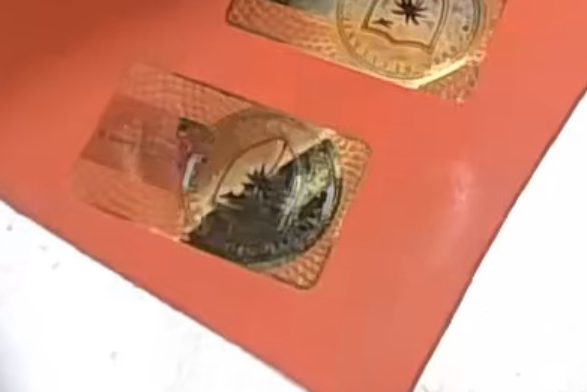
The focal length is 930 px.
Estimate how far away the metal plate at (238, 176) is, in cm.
29.1
